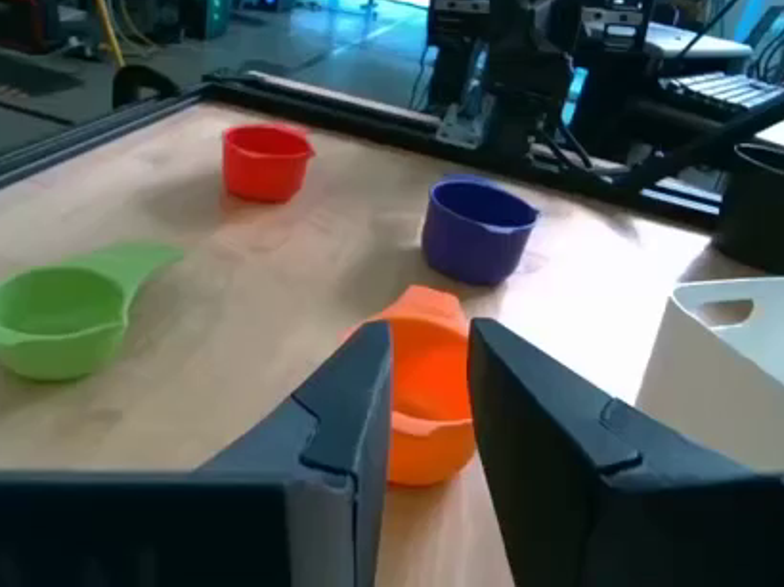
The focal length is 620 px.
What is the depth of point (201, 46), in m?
3.629
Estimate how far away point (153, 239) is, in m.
0.431
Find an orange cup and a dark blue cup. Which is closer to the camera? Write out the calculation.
Orange cup: at (433, 444), depth ≈ 25.8 cm
Dark blue cup: at (488, 251), depth ≈ 44.7 cm
Compare the depths: 25.8 < 44.7
Closer to the camera: orange cup
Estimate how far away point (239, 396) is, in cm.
31.0
